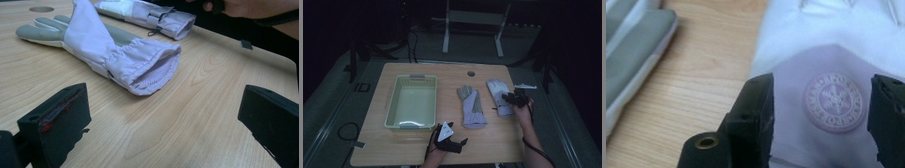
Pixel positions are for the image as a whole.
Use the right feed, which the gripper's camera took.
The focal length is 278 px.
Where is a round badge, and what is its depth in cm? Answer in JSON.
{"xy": [835, 102], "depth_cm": 13.4}
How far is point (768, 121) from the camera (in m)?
0.089
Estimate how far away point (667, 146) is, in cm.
16.9
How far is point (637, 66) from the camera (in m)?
0.180
